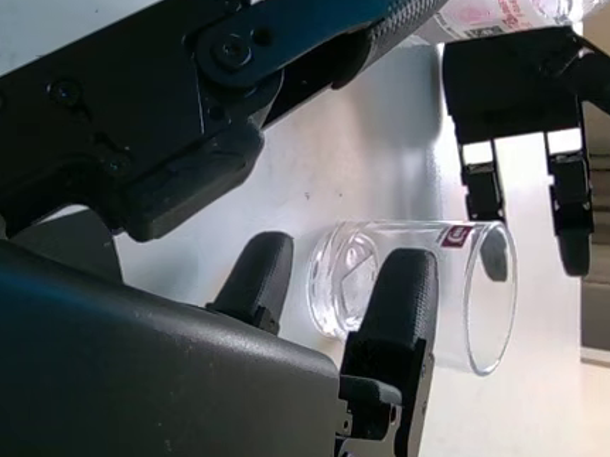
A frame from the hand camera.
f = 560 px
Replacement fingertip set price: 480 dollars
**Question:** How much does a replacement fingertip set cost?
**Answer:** 480 dollars

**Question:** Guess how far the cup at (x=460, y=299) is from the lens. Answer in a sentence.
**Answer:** The distance between the camera and the cup at (x=460, y=299) comes out to 22.0 centimeters.

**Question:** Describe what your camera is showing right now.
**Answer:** Black robotic fingers are near a clear, empty cup on a pale surface, with part of a clear bottle at the top edge.

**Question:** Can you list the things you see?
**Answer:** Clear cup, bottle, black robot hands, pale surface

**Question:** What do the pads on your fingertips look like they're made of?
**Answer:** Textured black rubber

